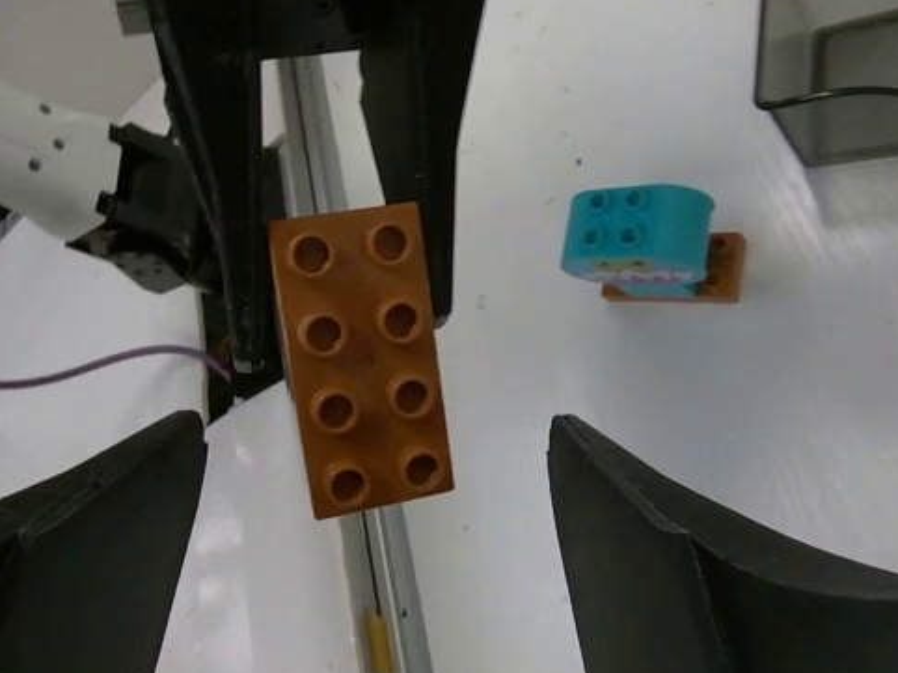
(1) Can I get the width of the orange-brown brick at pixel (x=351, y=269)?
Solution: 3.1 centimeters
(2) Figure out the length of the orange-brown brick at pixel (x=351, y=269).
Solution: 6.1 centimeters
